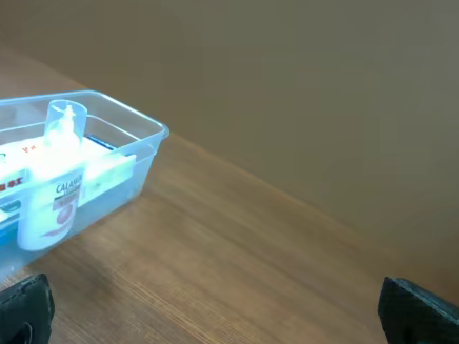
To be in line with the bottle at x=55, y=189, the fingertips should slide 0.14 m to the left.
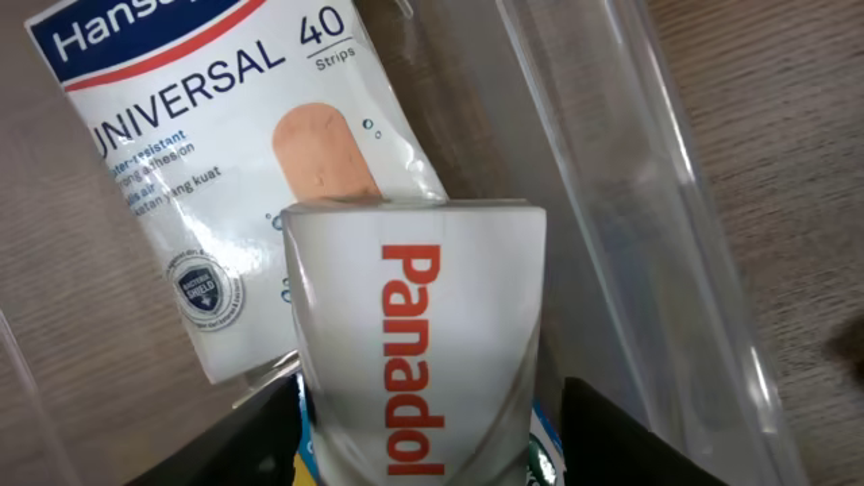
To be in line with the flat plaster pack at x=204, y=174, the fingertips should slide 0.05 m to the left.
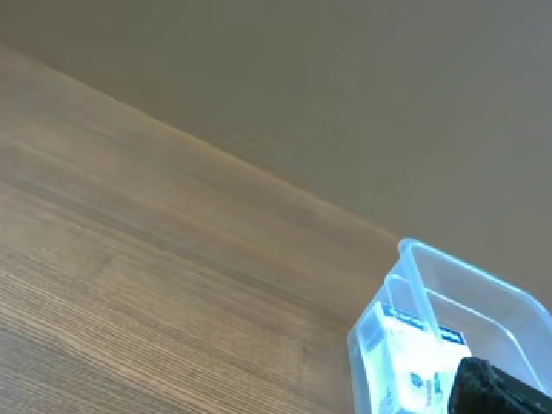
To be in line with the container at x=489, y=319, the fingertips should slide 0.22 m to the right.
